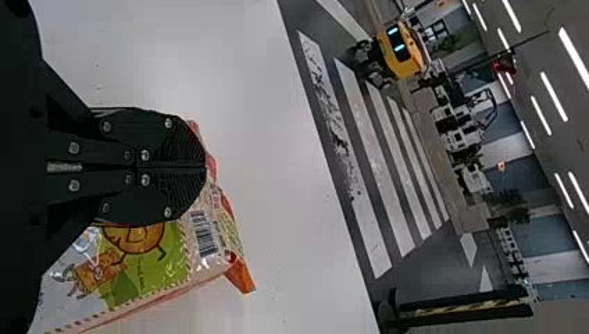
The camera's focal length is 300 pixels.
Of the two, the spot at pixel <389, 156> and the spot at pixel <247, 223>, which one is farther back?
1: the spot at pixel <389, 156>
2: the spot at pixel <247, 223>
1
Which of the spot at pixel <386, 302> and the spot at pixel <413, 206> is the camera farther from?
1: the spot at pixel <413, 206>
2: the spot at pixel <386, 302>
1
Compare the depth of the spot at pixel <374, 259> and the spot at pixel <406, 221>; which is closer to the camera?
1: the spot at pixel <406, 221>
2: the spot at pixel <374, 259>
2
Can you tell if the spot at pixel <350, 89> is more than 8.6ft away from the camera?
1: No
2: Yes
2
